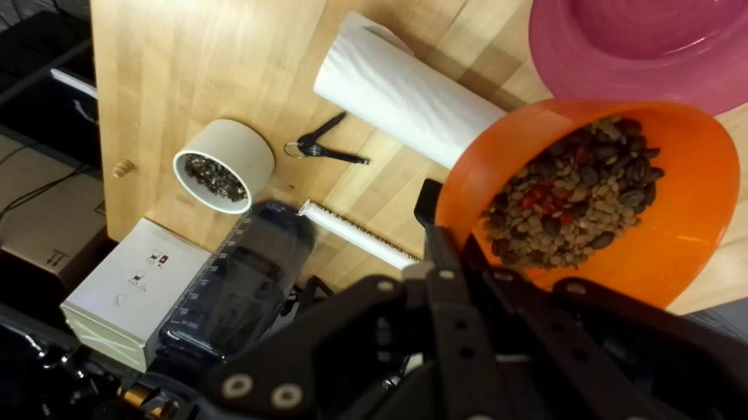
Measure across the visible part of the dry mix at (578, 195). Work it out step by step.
True size: about 8.0 cm
Endpoints: (497, 257), (647, 144)
Size in pixels = sqrt((647 - 497)^2 + (257 - 144)^2) = 188 px
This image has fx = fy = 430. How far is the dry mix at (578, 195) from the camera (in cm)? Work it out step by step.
Depth = focal length * true size / size in pixels = 430 * 8.0 / 188 = 18.3 cm
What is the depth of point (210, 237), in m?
0.614
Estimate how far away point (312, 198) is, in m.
0.467
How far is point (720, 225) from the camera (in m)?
0.173
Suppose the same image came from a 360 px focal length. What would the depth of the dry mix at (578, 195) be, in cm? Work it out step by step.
Depth = focal length * true size / size in pixels = 360 * 8.0 / 188 = 15.3 cm
